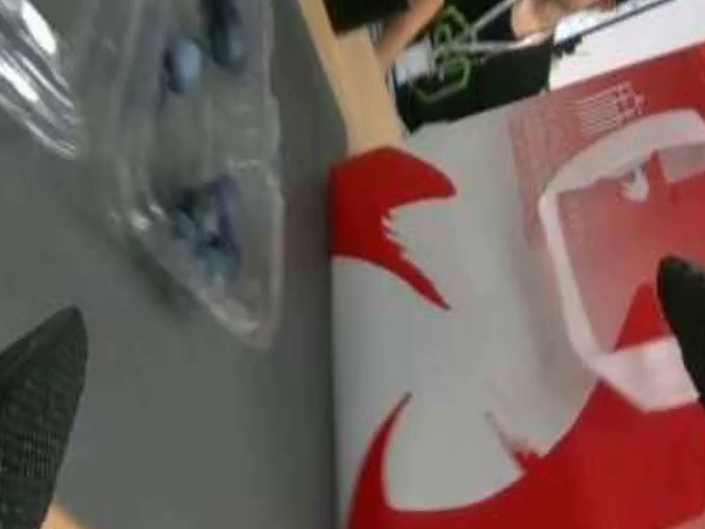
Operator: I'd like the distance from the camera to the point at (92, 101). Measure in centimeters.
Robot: approximately 25.0 centimeters
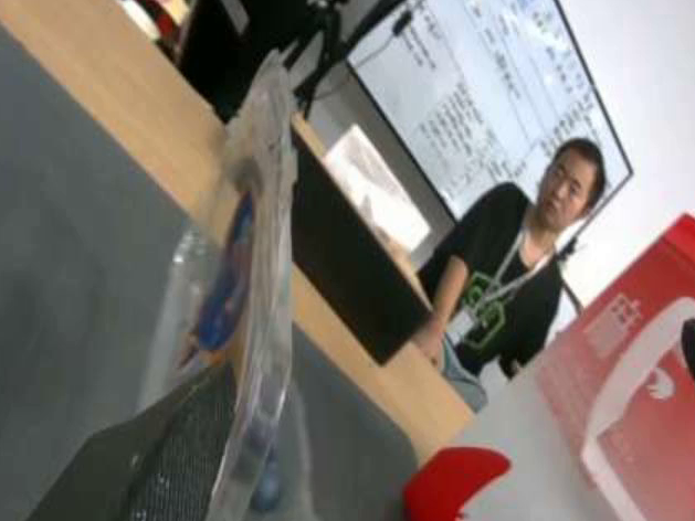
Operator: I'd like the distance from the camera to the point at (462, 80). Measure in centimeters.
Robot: approximately 252.4 centimeters
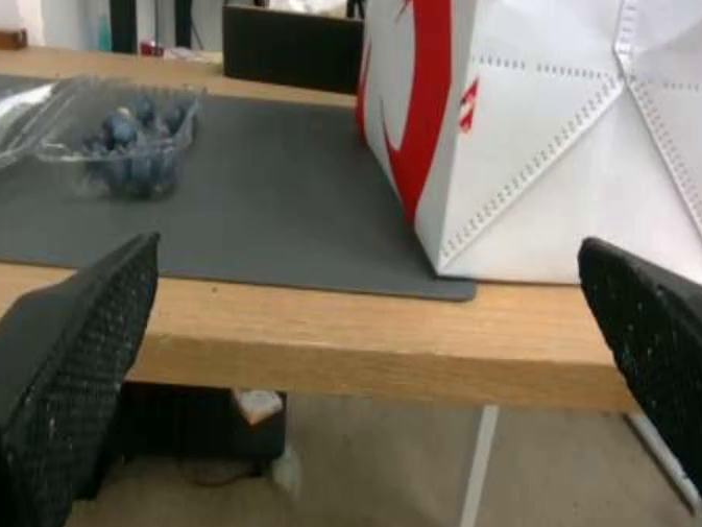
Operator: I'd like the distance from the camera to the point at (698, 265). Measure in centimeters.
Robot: approximately 30.7 centimeters
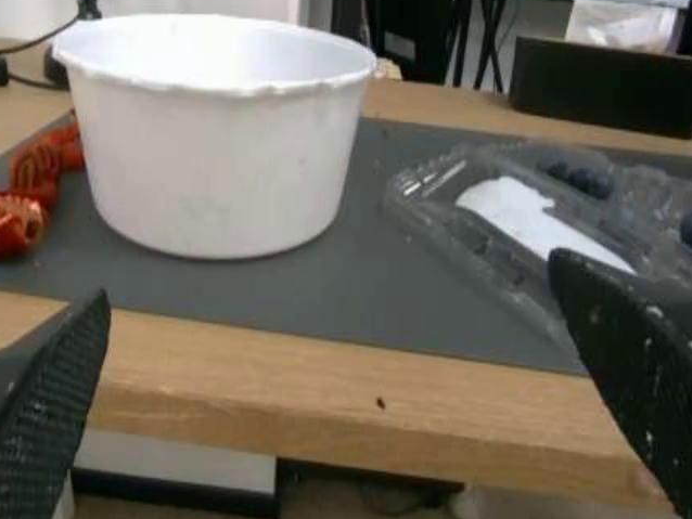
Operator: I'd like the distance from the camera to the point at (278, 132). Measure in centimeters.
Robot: approximately 30.0 centimeters
